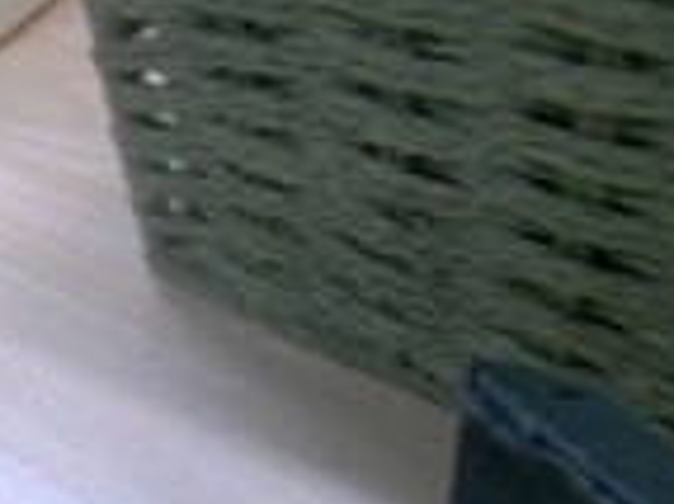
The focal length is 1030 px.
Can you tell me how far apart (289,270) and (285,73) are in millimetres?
45

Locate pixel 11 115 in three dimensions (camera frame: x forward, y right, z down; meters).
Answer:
(0.274, -0.088, -0.038)

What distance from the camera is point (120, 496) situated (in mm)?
189

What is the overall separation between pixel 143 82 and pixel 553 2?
7.9 centimetres

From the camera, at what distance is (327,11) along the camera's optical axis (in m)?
0.155

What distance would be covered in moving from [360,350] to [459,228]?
41 mm

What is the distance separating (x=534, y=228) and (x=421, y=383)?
0.151 ft

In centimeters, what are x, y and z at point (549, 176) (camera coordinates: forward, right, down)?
(15.5, 2.8, -1.0)

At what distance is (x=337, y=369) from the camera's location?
8.16 inches

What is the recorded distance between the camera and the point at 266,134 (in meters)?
0.179

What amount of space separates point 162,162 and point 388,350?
0.184 ft

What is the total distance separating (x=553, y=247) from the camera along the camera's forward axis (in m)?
0.161

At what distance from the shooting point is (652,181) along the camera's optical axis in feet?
0.476

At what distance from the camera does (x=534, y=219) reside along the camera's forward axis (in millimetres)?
159

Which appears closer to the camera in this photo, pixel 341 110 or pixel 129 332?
pixel 341 110

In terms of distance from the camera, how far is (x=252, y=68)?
169mm

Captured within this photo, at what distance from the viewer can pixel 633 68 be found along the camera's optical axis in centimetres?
13.7

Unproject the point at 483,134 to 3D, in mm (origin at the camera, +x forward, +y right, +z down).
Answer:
(154, 19, -16)

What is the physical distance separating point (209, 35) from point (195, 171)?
3.4 cm
